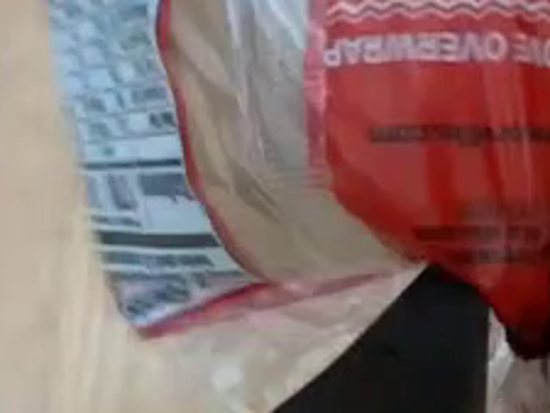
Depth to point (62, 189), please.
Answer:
20.9 centimetres.
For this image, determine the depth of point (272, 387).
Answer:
19.7 centimetres.
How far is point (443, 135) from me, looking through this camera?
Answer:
9.5 centimetres.
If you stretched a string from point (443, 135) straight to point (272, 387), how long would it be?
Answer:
11.6 centimetres.
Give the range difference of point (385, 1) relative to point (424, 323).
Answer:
2.1 centimetres.
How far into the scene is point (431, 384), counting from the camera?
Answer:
6.5 centimetres.
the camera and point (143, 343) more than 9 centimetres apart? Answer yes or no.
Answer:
Yes.
